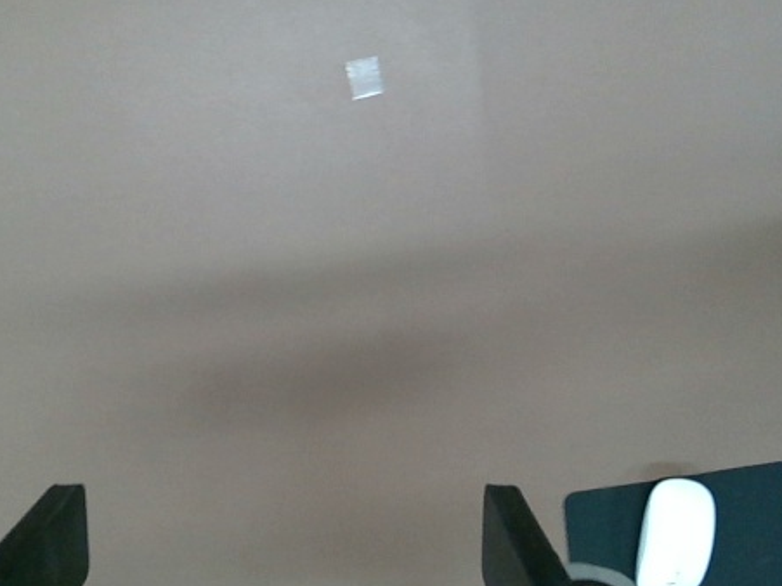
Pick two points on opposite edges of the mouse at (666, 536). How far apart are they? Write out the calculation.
Real size ≈ 6.5 cm
Edges: (640, 532), (714, 544)
Apparent size = √((714 - 640)² + (544 - 532)²) = 75 px
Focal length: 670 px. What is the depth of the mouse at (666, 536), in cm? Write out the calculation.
Distance = focal length · real size / apparent size = 670 · 6.5 / 75 = 58.1 cm
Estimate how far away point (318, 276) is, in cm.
56.5
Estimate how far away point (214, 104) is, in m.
0.542
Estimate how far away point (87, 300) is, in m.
0.563
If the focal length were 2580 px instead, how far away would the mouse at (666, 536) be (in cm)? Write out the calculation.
Distance = focal length · real size / apparent size = 2580 · 6.5 / 75 = 223.6 cm
